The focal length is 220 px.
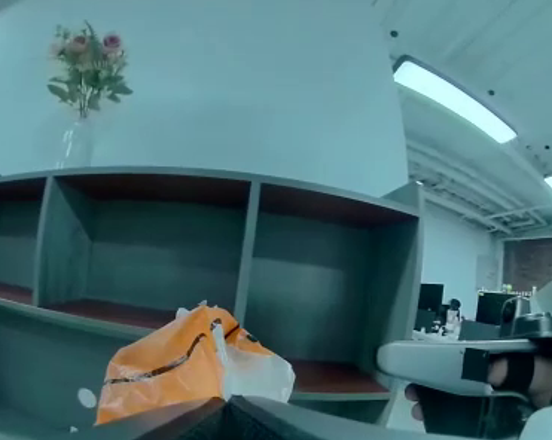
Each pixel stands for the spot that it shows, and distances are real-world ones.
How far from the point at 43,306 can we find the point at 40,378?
0.30 m

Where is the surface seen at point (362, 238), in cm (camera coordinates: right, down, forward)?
(17.3, 3.2, 45.4)

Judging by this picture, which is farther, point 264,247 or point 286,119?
point 286,119

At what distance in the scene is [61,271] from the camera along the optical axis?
0.861 feet

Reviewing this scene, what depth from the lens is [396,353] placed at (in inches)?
5.27

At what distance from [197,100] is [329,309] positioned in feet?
1.68

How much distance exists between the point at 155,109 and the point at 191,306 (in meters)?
0.43

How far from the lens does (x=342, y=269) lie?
1.421 ft

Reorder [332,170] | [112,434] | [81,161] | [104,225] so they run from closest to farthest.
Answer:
[112,434] < [81,161] < [104,225] < [332,170]

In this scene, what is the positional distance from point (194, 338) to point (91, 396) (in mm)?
469

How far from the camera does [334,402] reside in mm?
343

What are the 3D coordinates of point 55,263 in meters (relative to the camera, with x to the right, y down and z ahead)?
(-0.346, 0.048, 0.250)

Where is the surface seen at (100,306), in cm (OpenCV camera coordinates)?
(-29.6, 13.4, 28.6)

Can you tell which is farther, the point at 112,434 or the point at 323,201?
the point at 323,201

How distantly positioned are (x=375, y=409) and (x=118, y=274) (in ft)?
1.72

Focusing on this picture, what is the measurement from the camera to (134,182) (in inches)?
11.88

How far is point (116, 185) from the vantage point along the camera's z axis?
307 mm

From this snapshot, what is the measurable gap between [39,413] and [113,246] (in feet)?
1.67

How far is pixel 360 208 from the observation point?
0.35 m

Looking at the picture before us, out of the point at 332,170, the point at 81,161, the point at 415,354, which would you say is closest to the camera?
the point at 415,354

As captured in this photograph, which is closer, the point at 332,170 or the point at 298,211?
the point at 298,211

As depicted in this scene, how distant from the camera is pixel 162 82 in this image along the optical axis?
46.4cm

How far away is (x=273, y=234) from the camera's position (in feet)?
1.38
